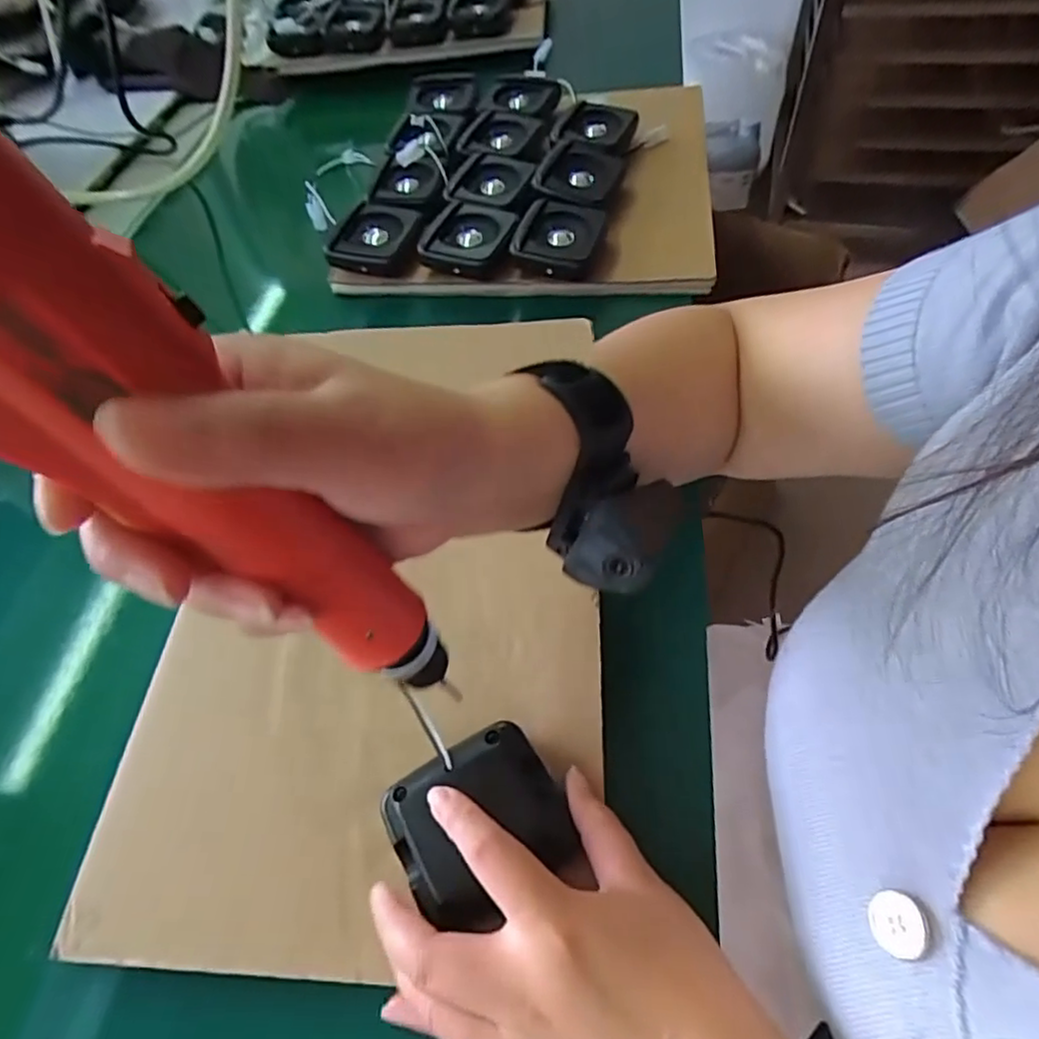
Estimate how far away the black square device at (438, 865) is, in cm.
27.2
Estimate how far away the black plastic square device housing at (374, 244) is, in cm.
52.2
